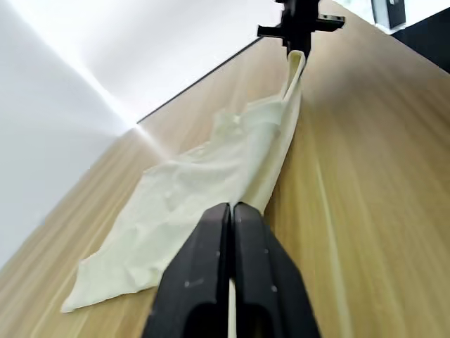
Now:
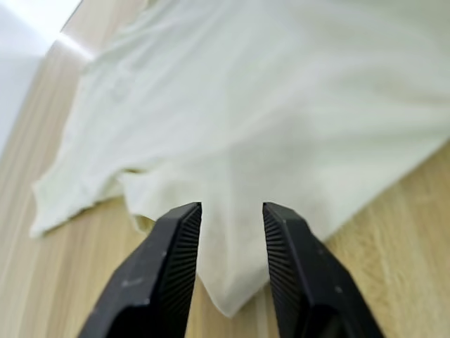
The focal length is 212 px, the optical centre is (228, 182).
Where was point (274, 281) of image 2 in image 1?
on the gripper
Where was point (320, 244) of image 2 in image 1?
on the gripper
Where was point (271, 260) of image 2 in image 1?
on the gripper
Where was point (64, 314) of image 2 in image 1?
out of view
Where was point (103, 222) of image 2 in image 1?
hidden
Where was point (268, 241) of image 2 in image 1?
on the gripper
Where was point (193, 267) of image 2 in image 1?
on the gripper
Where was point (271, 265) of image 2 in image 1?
on the gripper
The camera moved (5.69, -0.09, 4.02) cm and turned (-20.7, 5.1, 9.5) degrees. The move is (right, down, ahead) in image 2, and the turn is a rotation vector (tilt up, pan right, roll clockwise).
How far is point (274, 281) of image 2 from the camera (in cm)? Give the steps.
Same point in image 1: it moves with the camera, so can't triangulate
Depth: about 7.8 cm
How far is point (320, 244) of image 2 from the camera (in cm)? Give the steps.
Same point in image 1: it moves with the camera, so can't triangulate
Depth: about 6.4 cm
